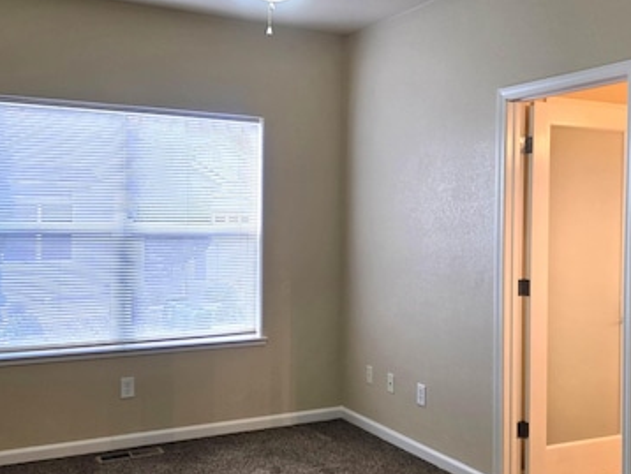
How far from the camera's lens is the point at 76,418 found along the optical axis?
4.35 m

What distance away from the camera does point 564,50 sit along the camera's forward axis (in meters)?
3.25

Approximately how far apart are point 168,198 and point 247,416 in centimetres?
150

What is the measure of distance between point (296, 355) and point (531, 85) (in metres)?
2.45

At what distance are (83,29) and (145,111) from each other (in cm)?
57

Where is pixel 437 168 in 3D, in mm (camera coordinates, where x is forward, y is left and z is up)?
(4131, -695, 390)

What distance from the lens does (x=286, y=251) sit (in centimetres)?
495

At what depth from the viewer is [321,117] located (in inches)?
198

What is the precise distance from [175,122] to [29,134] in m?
0.85

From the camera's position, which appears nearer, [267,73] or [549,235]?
[549,235]

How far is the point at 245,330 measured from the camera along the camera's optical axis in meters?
4.88

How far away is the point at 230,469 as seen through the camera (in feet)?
13.4

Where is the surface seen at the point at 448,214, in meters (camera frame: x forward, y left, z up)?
(4.06, -0.74, 0.13)

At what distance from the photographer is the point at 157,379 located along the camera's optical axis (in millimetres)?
4567

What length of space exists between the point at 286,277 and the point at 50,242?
1.50 metres

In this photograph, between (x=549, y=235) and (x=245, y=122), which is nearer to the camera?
(x=549, y=235)

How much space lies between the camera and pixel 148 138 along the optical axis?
4.52 meters

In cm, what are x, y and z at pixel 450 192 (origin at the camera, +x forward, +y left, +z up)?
(404, -75, 24)

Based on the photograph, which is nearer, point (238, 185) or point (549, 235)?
point (549, 235)

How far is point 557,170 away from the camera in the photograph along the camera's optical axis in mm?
3825

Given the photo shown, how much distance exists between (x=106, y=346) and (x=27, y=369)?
0.45 meters
